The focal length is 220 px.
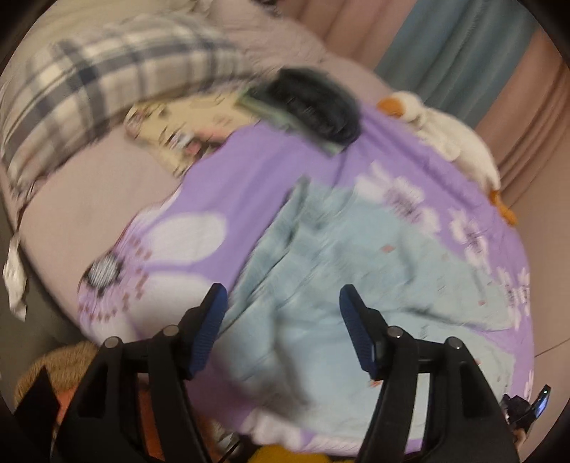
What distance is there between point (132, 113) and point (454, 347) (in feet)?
1.446

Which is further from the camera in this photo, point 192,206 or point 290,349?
point 192,206

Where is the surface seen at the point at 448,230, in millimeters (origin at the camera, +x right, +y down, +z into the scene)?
(396, -6, 425)

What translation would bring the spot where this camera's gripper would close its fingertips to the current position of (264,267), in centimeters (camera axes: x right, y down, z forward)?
(-2.1, -0.1, 8.2)

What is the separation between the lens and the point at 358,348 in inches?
3.16

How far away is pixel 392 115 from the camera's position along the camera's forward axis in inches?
24.46

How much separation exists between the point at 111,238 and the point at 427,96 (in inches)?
60.11

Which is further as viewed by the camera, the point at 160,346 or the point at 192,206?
the point at 192,206

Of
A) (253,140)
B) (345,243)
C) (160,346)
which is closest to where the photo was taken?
(160,346)

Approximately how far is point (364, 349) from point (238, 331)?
126mm

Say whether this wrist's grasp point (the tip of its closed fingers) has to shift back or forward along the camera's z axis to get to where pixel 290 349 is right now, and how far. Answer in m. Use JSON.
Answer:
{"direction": "forward", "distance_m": 0.045}

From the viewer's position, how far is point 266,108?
1.237 feet

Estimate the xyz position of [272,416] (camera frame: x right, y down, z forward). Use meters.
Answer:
(-0.011, 0.155, 0.136)

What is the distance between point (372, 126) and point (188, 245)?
551 millimetres

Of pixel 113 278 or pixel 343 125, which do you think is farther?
pixel 343 125

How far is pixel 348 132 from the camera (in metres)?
0.379

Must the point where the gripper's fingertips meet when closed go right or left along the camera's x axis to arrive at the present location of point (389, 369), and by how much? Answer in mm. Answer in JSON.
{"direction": "right", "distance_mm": 35}

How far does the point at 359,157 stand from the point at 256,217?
1.012 feet

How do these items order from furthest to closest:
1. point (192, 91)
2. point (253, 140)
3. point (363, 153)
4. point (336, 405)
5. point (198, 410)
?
point (363, 153) → point (192, 91) → point (253, 140) → point (336, 405) → point (198, 410)

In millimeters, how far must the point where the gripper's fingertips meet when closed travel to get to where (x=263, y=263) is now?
88

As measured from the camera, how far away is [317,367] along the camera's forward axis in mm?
171

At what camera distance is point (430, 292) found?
242mm

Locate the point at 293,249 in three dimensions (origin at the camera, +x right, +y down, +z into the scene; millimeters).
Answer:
(8, 17, 223)

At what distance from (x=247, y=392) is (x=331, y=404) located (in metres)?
0.079

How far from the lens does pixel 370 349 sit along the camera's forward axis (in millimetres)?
69

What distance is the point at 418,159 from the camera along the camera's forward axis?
0.523 m

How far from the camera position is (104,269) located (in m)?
0.152
